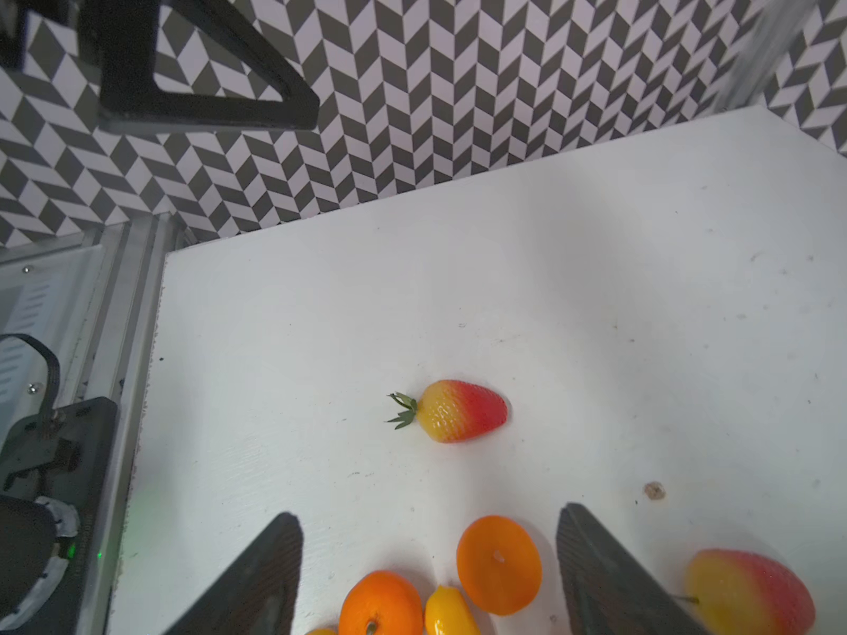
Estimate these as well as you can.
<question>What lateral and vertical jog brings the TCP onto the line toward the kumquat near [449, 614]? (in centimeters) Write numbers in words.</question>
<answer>three centimetres right, then twelve centimetres down</answer>
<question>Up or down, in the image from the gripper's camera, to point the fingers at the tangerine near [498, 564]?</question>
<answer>down</answer>
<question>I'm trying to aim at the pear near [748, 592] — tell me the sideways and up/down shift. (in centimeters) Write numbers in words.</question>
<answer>seventeen centimetres right, then ten centimetres down</answer>
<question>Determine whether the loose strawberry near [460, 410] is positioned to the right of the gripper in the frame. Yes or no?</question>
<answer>yes</answer>
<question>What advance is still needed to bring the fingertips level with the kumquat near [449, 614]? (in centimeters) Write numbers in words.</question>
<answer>four centimetres</answer>
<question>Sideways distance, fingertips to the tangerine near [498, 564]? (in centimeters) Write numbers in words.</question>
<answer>five centimetres right</answer>
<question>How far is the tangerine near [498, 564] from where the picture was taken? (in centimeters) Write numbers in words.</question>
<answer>nineteen centimetres</answer>
